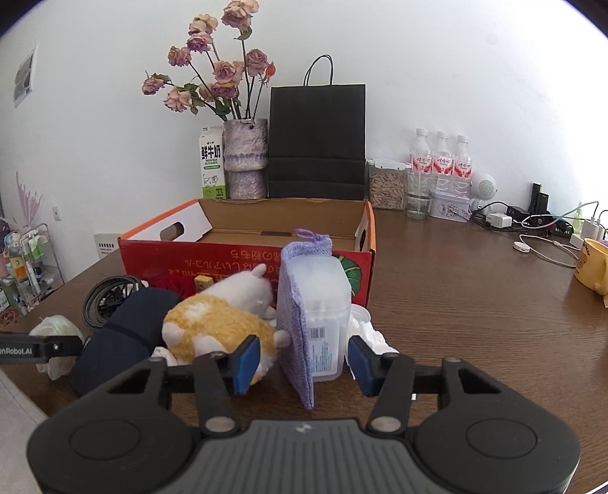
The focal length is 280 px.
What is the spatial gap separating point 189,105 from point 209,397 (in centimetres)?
77.6

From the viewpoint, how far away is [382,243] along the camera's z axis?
490 mm

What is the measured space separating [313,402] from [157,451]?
0.157 meters

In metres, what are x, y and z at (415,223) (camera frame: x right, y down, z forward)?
(0.252, -0.115, 0.602)

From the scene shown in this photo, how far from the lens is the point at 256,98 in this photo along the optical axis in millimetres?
692

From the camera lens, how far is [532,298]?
0.313 meters

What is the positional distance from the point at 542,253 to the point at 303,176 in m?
0.628

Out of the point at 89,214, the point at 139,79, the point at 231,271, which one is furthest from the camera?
the point at 89,214

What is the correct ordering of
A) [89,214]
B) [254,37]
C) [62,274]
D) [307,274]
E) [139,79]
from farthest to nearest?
[62,274] → [89,214] → [139,79] → [254,37] → [307,274]

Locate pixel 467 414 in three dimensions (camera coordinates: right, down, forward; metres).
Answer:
(0.039, 0.033, 0.053)

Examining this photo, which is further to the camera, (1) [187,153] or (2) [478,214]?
(1) [187,153]

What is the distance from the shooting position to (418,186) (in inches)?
25.20

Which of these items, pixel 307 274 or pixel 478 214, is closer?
pixel 307 274

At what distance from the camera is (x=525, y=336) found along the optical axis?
0.804 feet

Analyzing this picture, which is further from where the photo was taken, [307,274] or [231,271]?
[231,271]

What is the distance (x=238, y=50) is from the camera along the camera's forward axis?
2.180ft

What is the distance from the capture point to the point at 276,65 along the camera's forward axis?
674 millimetres

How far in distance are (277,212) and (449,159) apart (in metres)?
0.520

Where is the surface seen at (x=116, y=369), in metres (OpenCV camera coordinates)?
(-0.150, 0.076, 0.181)

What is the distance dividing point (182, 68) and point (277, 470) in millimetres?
1083

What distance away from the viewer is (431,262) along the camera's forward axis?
1.371ft

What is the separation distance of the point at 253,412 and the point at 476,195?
2.579 feet

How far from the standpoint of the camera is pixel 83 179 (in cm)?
99.5
